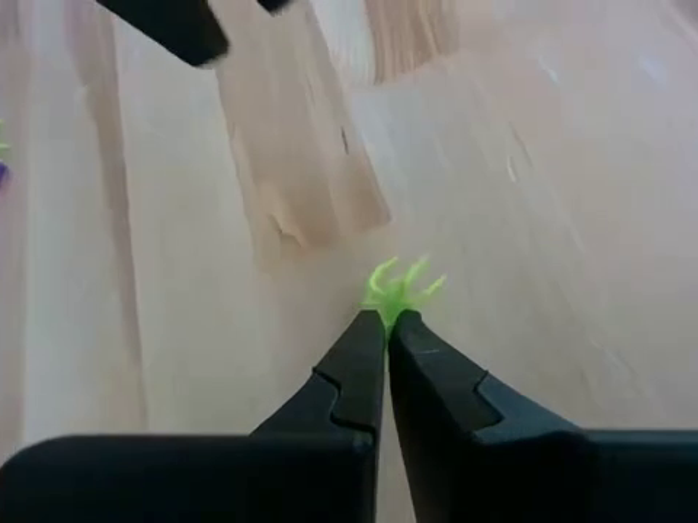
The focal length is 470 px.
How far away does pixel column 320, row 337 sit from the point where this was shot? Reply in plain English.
The camera is separated from pixel column 320, row 337 by 13 cm.
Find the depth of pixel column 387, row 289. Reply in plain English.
Measured from the camera, pixel column 387, row 289 is 13 cm away.
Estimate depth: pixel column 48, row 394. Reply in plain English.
Looking through the camera, pixel column 48, row 394 is about 15 cm away.
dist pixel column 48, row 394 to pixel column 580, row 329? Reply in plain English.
Pixel column 580, row 329 lies at a distance from pixel column 48, row 394 of about 16 cm.
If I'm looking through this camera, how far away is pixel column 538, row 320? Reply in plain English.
Relative to the camera, pixel column 538, row 320 sits at a depth of 12 cm.
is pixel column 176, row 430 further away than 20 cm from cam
No
